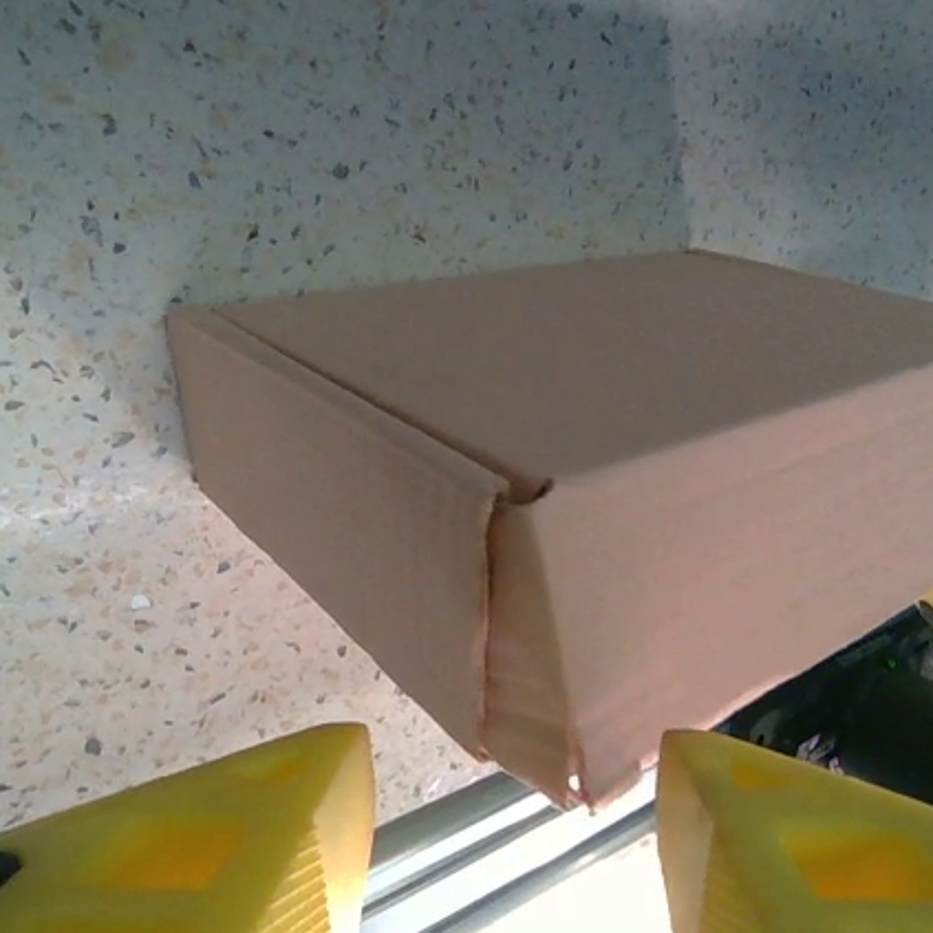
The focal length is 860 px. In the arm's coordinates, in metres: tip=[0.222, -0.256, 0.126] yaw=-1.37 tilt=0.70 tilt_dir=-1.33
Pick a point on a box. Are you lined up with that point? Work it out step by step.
Box: at (598, 497)
Spot straight below the gripper: (150, 438)
Offset right in the picture ≈ 0.020 m
Offset up in the picture ≈ 0.024 m (measured in the arm's xy plane; from this camera angle, the point appears below the landing spot)
Picture right, in the arm's axes = (cos(yaw), sin(yaw)) = (cos(-1.37), sin(-1.37)) = (0.199, -0.980)
Picture up, in the arm's axes = (-sin(yaw), cos(yaw)) = (0.980, 0.199)
Move = offset right · picture right + offset up · picture up = 0.020 · (0.199, -0.980) + 0.024 · (0.980, 0.199) = (0.028, -0.015) m
New position = tip + move = (0.222, -0.256) + (0.028, -0.015) = (0.250, -0.271) m
Length of the move = √(0.028² + (-0.015)²) = 0.032 m
Lined up (within 0.02 m)? 0.032 ≥ 0.02, so no
